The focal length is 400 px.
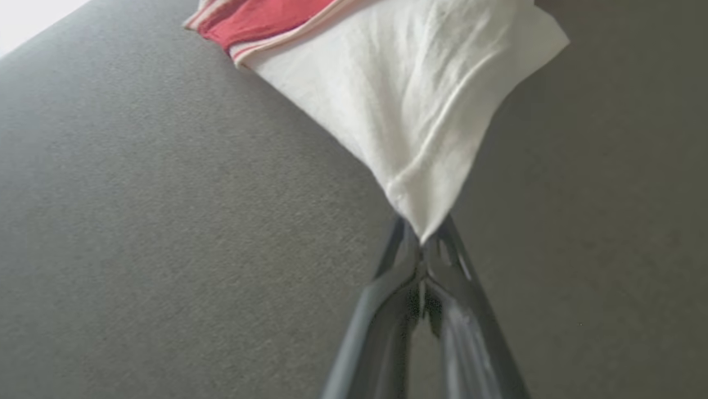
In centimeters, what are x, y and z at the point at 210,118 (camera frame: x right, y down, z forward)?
(-7.7, -4.5, 22.8)

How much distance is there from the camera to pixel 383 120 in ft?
0.414

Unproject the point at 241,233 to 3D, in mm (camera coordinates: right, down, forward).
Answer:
(-51, 15, 198)

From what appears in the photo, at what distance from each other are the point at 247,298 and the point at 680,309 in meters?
0.181

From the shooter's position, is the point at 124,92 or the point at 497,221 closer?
the point at 497,221

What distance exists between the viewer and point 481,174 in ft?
0.576

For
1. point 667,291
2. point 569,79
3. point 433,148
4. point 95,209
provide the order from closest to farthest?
point 433,148, point 667,291, point 569,79, point 95,209

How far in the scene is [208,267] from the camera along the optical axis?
0.198 meters

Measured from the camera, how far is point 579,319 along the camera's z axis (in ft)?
0.504

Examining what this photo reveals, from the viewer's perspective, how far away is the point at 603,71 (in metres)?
0.175

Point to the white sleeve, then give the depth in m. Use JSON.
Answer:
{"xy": [421, 112], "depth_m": 0.120}

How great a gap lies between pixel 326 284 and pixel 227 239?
5.3 cm

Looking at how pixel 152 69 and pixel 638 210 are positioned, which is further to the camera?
pixel 152 69

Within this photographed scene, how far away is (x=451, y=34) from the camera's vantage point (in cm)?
13.1

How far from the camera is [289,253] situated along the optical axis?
0.618ft

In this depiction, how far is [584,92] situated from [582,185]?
4.8 cm

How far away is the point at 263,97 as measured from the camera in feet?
0.728

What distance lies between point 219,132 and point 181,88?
4.6 cm
